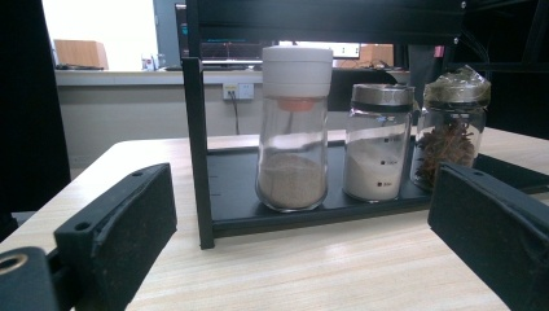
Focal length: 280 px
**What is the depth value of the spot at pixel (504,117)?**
About 1.39 m.

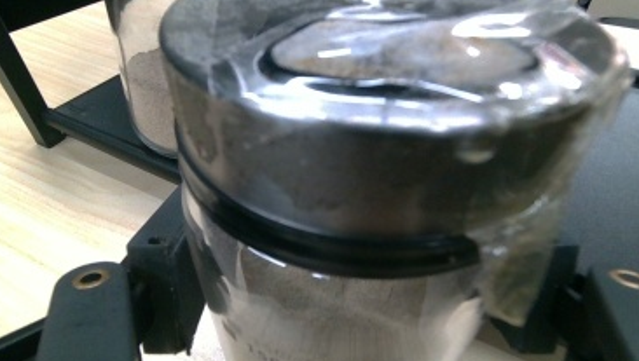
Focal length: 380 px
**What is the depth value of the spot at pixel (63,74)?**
About 0.24 m.

